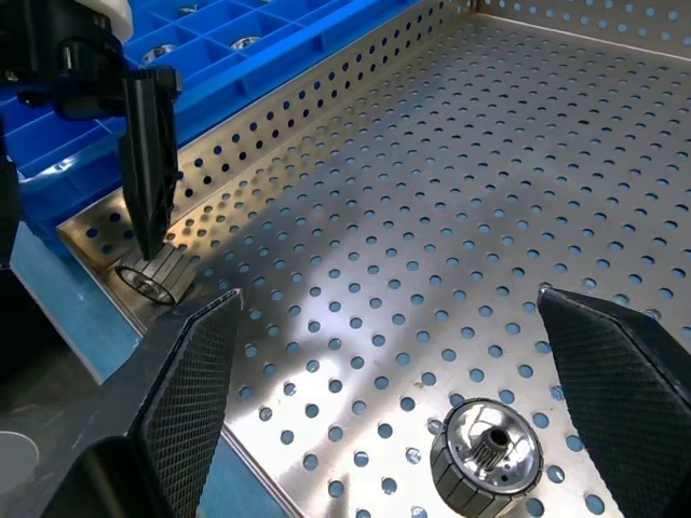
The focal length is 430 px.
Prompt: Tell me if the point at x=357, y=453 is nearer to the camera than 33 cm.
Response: Yes

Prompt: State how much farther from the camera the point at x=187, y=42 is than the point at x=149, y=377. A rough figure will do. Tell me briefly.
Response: 31 cm, approximately.

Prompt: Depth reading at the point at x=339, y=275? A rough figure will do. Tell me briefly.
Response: Depth: 23 cm.

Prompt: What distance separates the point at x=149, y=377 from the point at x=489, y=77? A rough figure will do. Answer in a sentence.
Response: It's about 35 cm.

